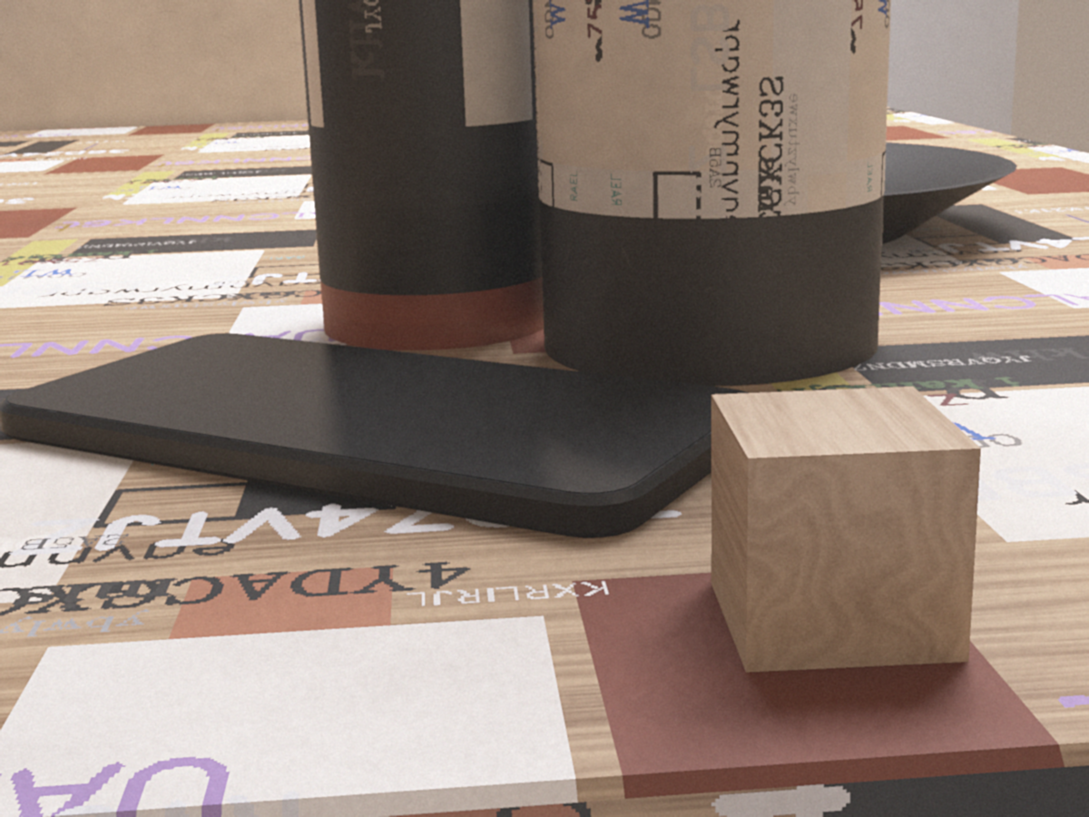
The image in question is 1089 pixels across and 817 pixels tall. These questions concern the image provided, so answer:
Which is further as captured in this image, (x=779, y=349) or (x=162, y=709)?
(x=779, y=349)

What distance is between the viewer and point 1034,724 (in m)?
0.180

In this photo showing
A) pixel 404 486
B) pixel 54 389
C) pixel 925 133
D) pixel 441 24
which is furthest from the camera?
pixel 925 133

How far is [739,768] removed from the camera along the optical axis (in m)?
0.172

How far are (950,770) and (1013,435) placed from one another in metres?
0.136

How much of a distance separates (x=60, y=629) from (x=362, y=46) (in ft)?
0.635

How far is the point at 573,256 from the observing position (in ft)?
1.140

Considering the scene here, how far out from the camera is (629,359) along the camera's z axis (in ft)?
1.122

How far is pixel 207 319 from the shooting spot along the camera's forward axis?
1.401 ft

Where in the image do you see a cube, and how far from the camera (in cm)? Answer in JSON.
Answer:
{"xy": [842, 528], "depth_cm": 19.0}

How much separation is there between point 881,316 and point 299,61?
0.815m

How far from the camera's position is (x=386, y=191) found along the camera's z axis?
1.213 feet

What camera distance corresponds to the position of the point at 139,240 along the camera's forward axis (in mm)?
576

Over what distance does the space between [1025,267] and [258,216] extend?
331 mm

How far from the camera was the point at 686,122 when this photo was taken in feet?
1.053

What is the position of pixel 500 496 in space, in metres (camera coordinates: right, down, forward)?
(-0.008, 0.015, 0.250)

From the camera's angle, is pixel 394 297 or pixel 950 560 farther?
pixel 394 297

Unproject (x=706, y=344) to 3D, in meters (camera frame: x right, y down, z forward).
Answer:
(0.038, -0.015, 0.335)
